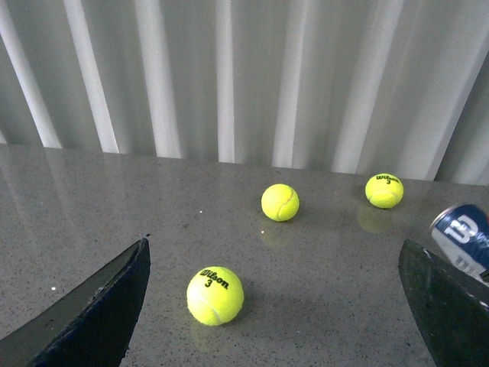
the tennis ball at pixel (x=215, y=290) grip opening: 7 cm
